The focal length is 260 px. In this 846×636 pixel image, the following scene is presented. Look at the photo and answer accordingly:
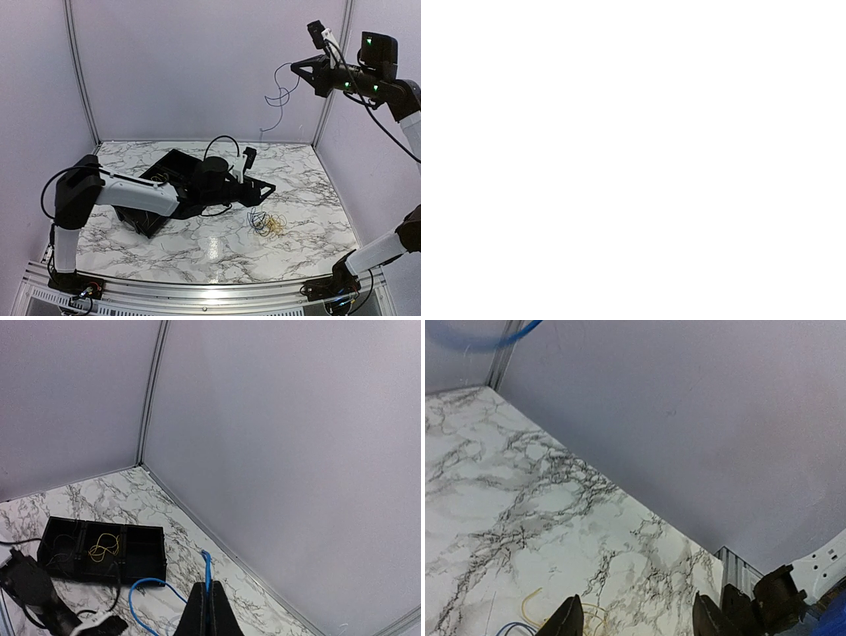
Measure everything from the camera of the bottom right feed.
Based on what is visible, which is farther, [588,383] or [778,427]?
[588,383]

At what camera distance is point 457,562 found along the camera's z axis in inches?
9.15

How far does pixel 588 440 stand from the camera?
0.570 metres

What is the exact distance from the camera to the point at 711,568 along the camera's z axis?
469 mm

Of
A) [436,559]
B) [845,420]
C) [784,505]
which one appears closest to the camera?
[436,559]

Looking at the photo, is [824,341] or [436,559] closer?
[436,559]

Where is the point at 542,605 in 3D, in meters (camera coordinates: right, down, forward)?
(-0.107, 0.146, 0.256)

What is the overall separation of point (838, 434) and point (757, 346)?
0.232 m

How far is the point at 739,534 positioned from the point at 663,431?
28.6cm

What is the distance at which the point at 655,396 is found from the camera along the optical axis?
488 mm

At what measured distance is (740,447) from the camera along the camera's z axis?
468 mm

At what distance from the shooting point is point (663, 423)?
50.4 centimetres

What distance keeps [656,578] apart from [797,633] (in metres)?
0.398

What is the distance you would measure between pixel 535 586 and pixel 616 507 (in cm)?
22.9

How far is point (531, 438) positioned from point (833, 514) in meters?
0.664

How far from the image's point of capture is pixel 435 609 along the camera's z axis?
179mm

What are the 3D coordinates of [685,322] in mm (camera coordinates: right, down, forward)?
(95, -293, 413)

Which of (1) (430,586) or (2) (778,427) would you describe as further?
(2) (778,427)

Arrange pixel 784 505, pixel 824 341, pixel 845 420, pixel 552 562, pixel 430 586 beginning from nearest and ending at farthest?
pixel 430 586 < pixel 552 562 < pixel 824 341 < pixel 845 420 < pixel 784 505

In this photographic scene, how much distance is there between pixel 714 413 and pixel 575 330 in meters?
0.344

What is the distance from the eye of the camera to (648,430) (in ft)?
1.698

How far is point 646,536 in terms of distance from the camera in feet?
1.469

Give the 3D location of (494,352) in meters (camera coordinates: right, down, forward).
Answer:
(-0.359, -0.316, 0.529)
